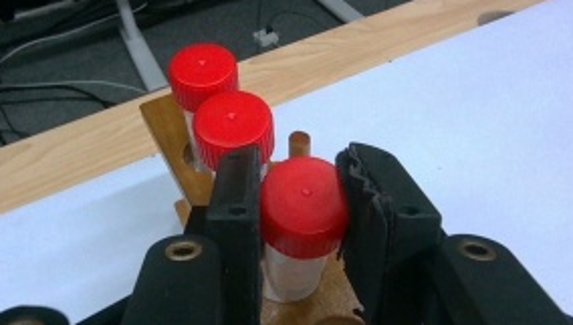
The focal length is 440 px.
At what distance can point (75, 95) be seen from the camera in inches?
55.25

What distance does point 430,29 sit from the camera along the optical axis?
1.404 feet

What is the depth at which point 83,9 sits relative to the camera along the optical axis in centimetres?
181.4

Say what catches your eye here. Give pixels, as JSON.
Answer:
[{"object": "clear tube", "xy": [303, 214]}]

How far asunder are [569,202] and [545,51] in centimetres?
15.8

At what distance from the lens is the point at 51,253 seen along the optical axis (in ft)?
0.806

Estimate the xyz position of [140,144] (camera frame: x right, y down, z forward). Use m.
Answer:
(-0.112, -0.014, 0.330)

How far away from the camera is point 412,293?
0.078 meters

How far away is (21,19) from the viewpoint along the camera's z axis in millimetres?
1783

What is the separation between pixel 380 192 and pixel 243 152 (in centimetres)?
3.1

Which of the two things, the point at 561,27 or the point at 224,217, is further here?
the point at 561,27

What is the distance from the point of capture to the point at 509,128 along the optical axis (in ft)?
0.981

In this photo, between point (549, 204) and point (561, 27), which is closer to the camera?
point (549, 204)

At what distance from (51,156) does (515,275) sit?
33.7cm

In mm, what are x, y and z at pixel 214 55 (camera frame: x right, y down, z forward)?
(-20, -30, 123)

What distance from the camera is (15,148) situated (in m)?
0.335

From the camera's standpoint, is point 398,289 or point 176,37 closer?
point 398,289

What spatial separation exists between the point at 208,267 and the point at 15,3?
2.087 meters
